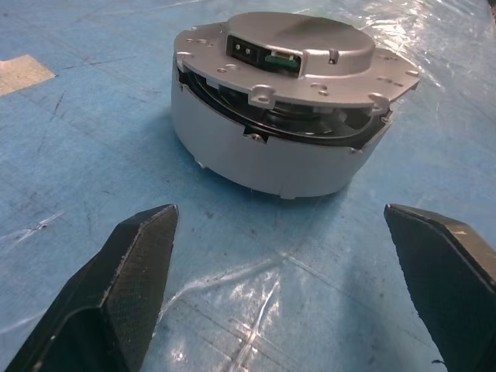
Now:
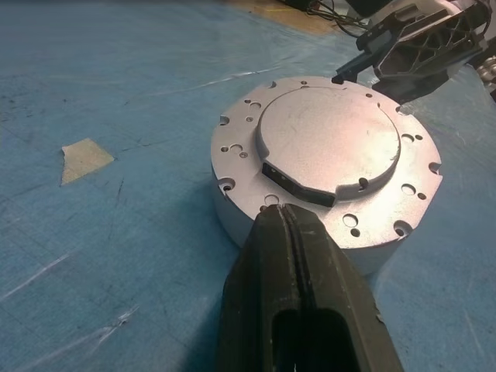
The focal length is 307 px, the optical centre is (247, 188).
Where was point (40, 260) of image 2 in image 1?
out of view
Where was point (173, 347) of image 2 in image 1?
[93, 247]
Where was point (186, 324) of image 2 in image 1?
[109, 228]
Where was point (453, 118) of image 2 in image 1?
[447, 50]
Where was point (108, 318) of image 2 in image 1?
[28, 222]
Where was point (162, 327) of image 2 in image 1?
[84, 230]
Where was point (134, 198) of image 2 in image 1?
[72, 113]
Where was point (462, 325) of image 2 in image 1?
hidden
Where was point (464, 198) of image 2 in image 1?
[436, 127]
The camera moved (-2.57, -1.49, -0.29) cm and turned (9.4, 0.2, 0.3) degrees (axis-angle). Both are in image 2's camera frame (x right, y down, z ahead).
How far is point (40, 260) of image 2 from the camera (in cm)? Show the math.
In image 1: out of view, so can't triangulate
Estimated depth: about 10.5 cm
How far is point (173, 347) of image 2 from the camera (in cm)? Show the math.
In image 1: (93, 247)
Lens distortion: small
Without the rotation = (93, 247) rotated by (-9.4, -0.2, -0.3) degrees = (85, 302)
Disparity in x = 85 - 173 = -88 px
Pixels from centre = 85 - 247 = -162 px
Depth = (focal length * move right - pixels from centre * move ahead) / disparity = (307 * (-2.57) - (-162) * (-0.29)) / (-88) = (-788.99 - 46.98) / (-88) = -835.97 / (-88) = 9.5 cm
